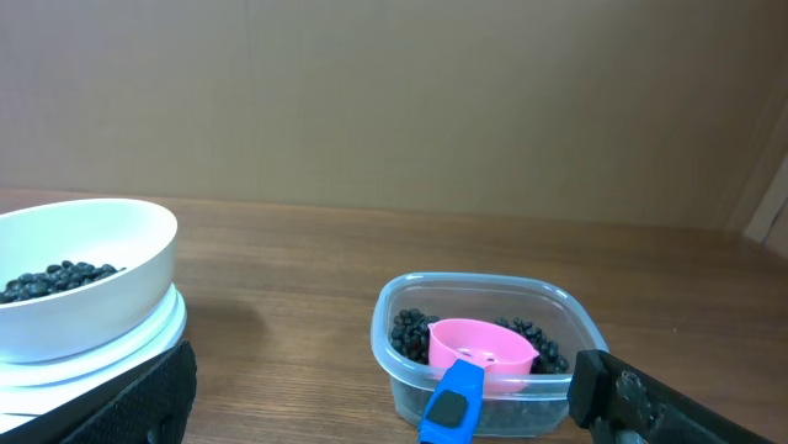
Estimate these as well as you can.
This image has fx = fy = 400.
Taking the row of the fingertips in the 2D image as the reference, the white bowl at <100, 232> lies above it.
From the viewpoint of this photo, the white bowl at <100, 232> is 372mm away.
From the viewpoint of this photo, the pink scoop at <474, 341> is 317mm away.
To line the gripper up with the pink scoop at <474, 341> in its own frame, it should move 66mm right and 147mm down.
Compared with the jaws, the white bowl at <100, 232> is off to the left.
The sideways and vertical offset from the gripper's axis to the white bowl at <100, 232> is 274mm left and 93mm down.
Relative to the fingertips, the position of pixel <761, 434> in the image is lower.
